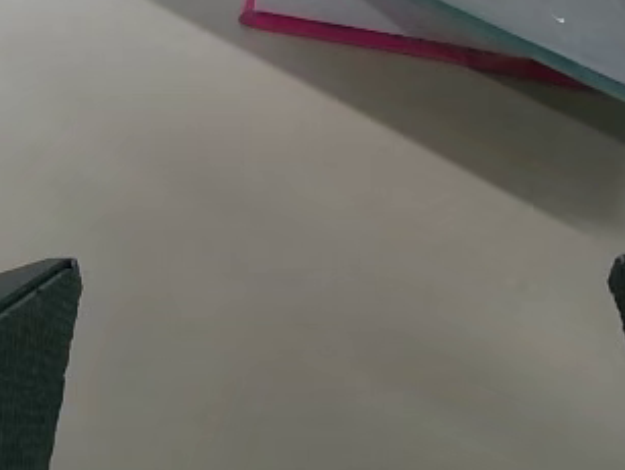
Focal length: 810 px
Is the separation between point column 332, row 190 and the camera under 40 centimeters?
yes
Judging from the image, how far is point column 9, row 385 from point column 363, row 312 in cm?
11
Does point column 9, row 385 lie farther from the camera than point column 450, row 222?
no
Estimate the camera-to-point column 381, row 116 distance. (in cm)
23
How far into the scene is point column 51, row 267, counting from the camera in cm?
9
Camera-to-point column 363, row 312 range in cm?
18
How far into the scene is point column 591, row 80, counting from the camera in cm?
22
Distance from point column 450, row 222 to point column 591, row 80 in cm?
6
